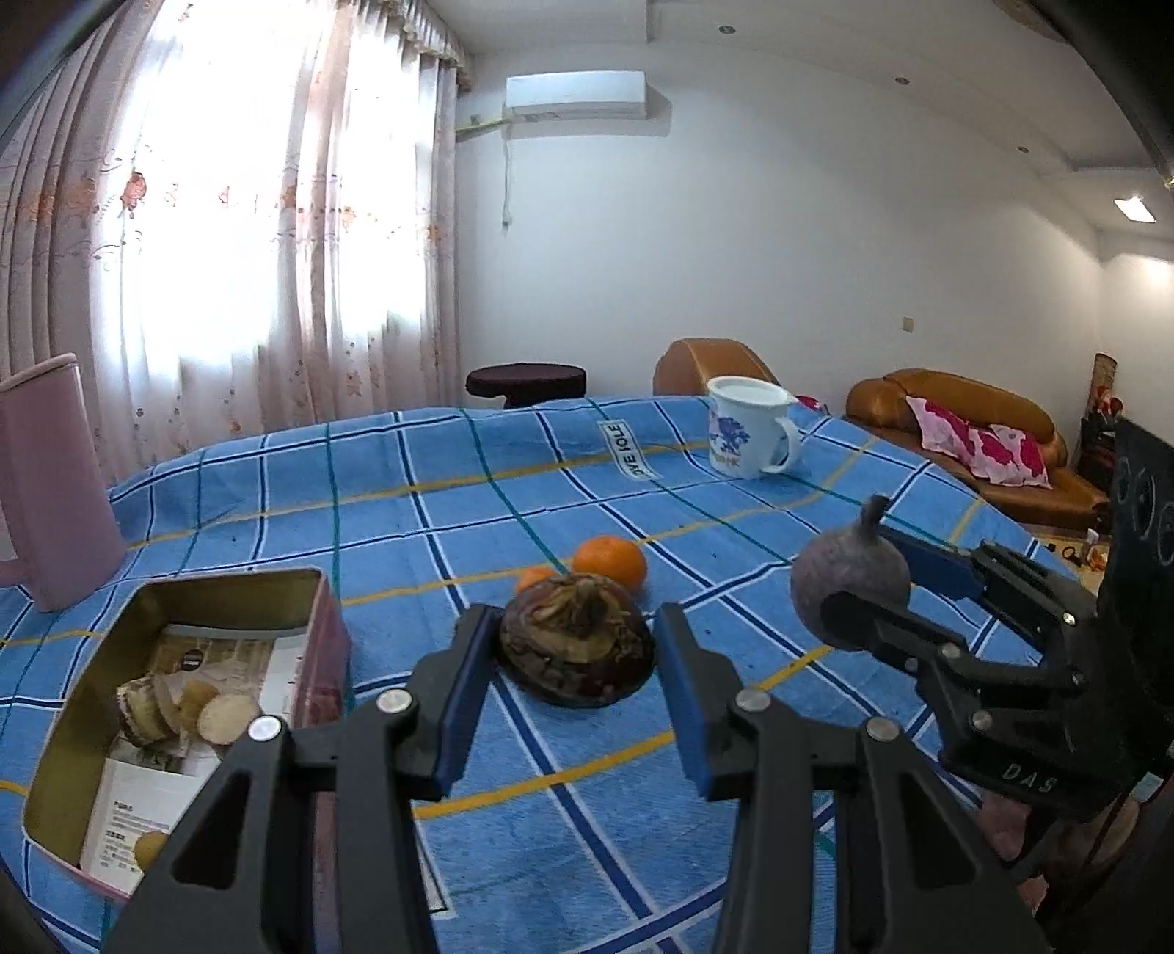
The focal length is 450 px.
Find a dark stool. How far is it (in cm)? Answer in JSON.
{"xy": [523, 382], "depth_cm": 205.9}
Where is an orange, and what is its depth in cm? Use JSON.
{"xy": [613, 558], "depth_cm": 27.1}
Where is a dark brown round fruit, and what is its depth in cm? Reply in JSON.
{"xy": [577, 641], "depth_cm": 10.3}
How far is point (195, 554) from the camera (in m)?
0.29
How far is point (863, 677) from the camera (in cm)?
19.8
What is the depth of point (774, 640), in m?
0.24
